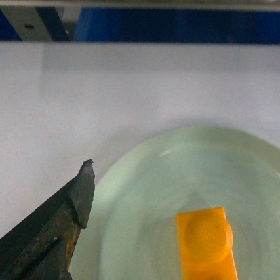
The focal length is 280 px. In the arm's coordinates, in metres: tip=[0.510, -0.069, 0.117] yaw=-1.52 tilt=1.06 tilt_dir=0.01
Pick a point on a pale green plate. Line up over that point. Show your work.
Pale green plate: pixel (160, 150)
Going straight down, the gripper lands at: (190, 216)
Offset right in the picture ≈ -0.018 m
Offset up in the picture ≈ 0.059 m
Picture right, in the arm's axes = (cos(yaw), sin(yaw)) = (cos(-1.52), sin(-1.52)) = (0.051, -0.999)
Picture up, in the arm's axes = (-sin(yaw), cos(yaw)) = (0.999, 0.051)
Move = offset right · picture right + offset up · picture up = -0.018 · (0.051, -0.999) + 0.059 · (0.999, 0.051) = (0.058, 0.021) m
New position = tip + move = (0.510, -0.069) + (0.058, 0.021) = (0.568, -0.048) m
Length of the move = √(0.058² + 0.021²) = 0.062 m
Lined up to begin with (within 0.02 m)? 0.062 ≥ 0.02, so no
